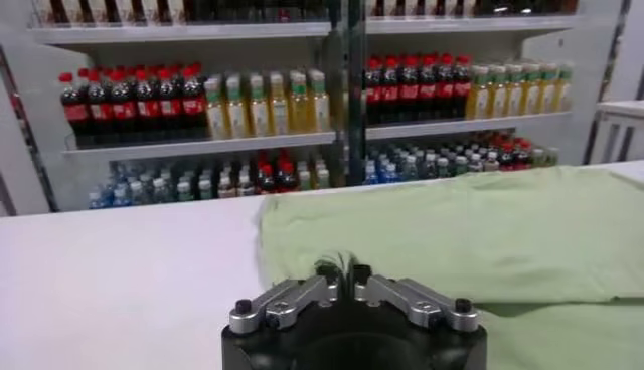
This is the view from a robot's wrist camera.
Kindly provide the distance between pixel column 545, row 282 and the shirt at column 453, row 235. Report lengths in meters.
They're about 0.098 m apart.
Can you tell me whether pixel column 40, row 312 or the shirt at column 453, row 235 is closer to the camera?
Pixel column 40, row 312, by the look of it.
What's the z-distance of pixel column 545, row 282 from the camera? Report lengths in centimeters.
That's 29.2 cm.
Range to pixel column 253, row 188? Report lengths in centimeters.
I'd estimate 121.5 cm.
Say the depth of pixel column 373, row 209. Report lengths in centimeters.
42.7 cm from the camera.
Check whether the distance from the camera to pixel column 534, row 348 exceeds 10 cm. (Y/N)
Y
